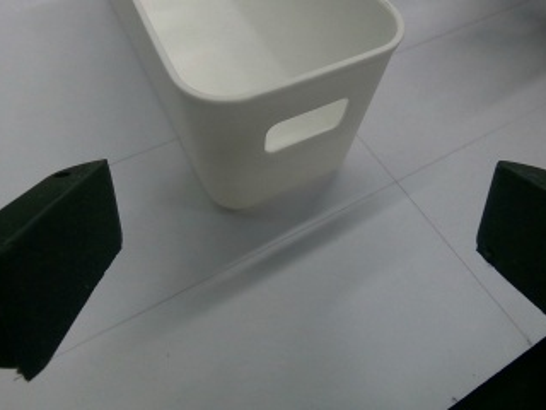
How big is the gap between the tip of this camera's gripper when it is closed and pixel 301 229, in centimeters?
10.3

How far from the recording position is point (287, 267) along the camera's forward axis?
0.648ft

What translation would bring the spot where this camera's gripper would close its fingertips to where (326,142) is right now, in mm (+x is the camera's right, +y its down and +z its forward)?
(22, -27, 80)

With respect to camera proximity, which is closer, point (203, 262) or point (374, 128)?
point (203, 262)

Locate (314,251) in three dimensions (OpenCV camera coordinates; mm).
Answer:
(23, 26, 202)

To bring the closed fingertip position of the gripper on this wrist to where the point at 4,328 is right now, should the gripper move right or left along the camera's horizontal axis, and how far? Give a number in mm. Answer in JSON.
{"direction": "left", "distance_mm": 48}

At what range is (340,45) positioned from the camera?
19.7 cm

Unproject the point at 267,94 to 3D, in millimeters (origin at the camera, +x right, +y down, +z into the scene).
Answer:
(-2, -39, 132)

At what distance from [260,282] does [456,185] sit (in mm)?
134

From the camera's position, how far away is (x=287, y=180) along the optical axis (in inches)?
7.99

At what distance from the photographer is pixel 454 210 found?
217mm

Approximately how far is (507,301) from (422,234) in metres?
0.054

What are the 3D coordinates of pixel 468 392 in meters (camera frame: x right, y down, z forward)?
(0.091, 0.087, 0.171)

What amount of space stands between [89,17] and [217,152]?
22.0cm

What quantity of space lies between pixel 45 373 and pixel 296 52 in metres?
0.231

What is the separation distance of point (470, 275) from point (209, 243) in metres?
0.142

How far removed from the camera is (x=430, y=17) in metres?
0.302

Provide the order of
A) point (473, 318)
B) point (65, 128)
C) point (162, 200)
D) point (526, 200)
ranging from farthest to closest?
point (65, 128) > point (162, 200) > point (473, 318) > point (526, 200)

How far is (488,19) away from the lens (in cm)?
30.3

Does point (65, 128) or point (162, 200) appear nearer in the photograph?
point (162, 200)

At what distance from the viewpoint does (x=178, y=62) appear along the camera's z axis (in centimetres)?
26.8

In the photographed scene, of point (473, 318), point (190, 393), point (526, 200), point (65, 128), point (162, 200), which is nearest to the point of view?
point (526, 200)

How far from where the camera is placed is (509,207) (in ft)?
0.262

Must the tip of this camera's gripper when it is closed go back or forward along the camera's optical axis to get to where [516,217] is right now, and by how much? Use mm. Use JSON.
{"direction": "back", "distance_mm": 30}

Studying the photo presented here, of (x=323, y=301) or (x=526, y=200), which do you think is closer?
(x=526, y=200)

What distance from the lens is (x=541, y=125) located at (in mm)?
250

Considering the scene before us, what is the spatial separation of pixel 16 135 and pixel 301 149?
0.185 metres
